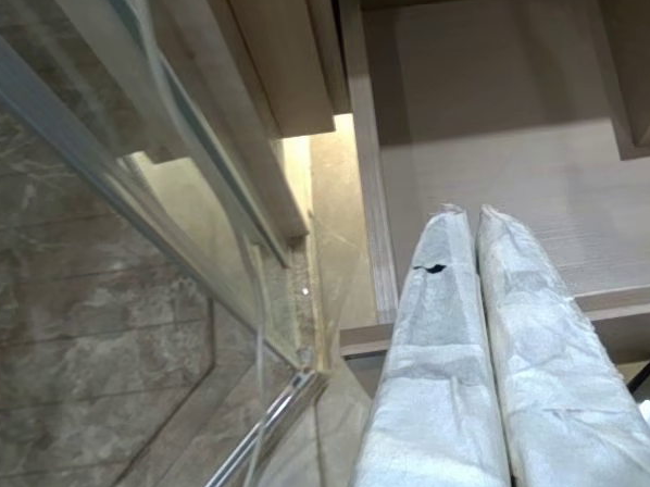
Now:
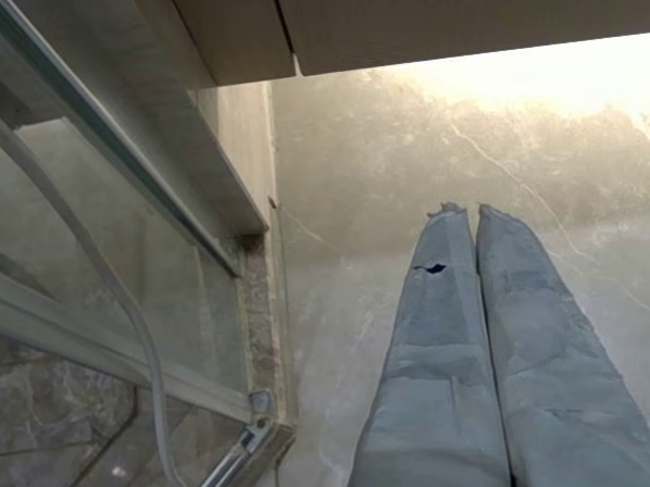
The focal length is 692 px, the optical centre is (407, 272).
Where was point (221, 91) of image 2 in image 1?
[284, 141]
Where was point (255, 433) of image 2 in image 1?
[302, 377]
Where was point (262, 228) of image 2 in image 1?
[304, 233]
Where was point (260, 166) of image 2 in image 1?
[302, 187]
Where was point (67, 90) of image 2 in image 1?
[216, 154]
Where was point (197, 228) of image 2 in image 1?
[266, 233]
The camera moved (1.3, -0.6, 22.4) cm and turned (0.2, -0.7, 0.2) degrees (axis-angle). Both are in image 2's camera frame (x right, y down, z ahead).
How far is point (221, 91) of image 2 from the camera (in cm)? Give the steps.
In image 1: (284, 141)
Lens distortion: small
Without the rotation = (284, 141) rotated by (-0.2, 0.7, -0.2) degrees = (292, 144)
Disparity in x = 292 - 221 = 71 px
Pixels from centre = 292 - 407 = -115 px
Depth = (focal length * move right - pixels from centre * move ahead) / disparity = (692 * 1.3 - (-115) * 22.4) / 71 = (899.6 - (-2576)) / 71 = 3475.6 / 71 = 49.0 cm
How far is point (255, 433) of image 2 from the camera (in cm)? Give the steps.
In image 1: (302, 377)
Lens distortion: small
Without the rotation = (302, 377) rotated by (-0.2, 0.7, -0.2) degrees = (311, 380)
Disparity in x = 311 - 255 = 56 px
Pixels from centre = 311 - 407 = -96 px
Depth = (focal length * move right - pixels from centre * move ahead) / disparity = (692 * 1.3 - (-96) * 22.4) / 56 = (899.6 - (-2150.4)) / 56 = 3050 / 56 = 54.5 cm
